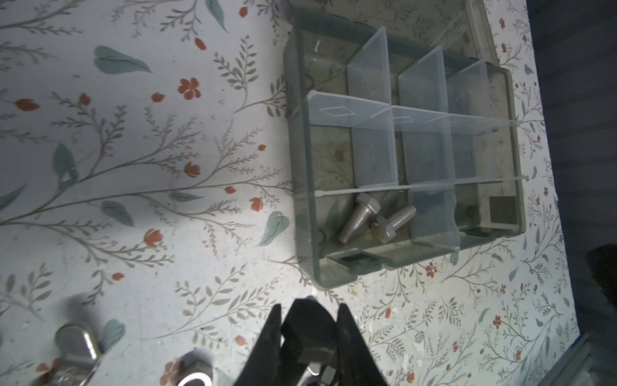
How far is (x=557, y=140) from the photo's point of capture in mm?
438

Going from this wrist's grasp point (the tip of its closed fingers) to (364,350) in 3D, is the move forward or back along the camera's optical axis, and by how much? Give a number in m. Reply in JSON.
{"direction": "back", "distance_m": 0.025}

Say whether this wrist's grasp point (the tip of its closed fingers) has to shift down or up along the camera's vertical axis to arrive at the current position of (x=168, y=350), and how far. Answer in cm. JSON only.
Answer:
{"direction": "down", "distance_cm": 5.6}

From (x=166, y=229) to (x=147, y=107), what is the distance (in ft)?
0.278

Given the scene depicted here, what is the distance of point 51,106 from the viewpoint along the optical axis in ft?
0.455

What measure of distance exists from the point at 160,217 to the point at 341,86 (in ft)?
0.659

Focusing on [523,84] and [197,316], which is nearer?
[197,316]

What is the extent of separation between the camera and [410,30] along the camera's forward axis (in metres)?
0.277

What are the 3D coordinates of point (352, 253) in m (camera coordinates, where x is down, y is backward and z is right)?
(0.056, -0.215, 0.043)

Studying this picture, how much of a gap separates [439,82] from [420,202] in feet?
0.378

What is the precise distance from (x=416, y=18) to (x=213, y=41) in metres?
0.261

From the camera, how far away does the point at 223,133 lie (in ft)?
0.591

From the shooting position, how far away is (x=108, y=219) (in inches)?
5.80

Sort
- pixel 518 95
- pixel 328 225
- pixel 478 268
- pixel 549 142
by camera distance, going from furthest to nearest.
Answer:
pixel 549 142
pixel 518 95
pixel 478 268
pixel 328 225

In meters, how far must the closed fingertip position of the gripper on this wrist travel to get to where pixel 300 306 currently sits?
0.007

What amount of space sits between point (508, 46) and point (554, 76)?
14.9cm

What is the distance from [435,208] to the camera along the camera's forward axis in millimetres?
225

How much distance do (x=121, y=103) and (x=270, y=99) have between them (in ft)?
0.359

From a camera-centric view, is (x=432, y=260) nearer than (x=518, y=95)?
Yes

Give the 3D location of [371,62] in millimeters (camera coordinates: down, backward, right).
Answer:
(-110, -195, 56)

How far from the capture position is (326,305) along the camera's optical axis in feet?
0.693

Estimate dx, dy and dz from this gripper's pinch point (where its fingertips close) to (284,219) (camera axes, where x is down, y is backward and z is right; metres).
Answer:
(-0.029, -0.104, -0.022)

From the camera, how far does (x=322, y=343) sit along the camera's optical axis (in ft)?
0.273

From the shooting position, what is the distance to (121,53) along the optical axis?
6.09 inches

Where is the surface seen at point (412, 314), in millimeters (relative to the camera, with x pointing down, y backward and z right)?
(134, -256, 122)

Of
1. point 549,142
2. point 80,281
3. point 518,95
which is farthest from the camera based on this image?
point 549,142
